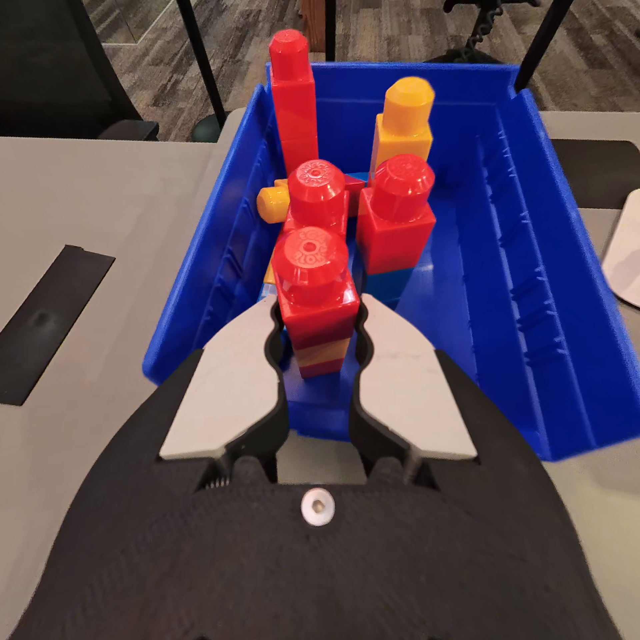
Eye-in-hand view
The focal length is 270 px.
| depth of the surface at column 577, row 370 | 13.5 cm |
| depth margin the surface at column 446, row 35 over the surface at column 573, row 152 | 170.6 cm |
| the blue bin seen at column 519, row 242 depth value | 18.7 cm |
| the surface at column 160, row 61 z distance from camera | 197.7 cm |
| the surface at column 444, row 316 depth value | 23.6 cm |
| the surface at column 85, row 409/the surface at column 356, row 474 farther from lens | The surface at column 85, row 409 |
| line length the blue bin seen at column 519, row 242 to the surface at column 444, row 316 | 7.7 cm |
